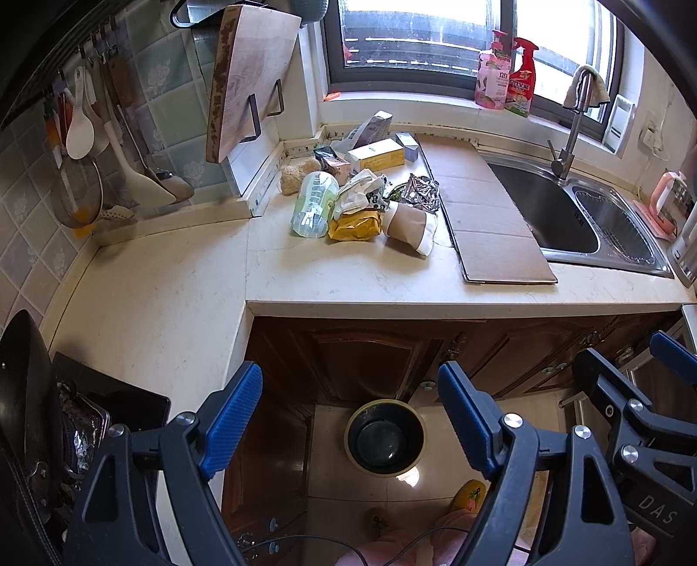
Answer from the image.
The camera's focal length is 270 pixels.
<question>Would it be wrong to deny that the green plastic bottle at pixel 315,205 is to the right of the flat cardboard strip, from the camera's perspective?
(1) yes
(2) no</question>
<answer>(2) no</answer>
<question>Asked which side of the green plastic bottle at pixel 315,205 the flat cardboard strip is on, which answer would be a lie, right or left?
(1) right
(2) left</question>
<answer>(2) left</answer>
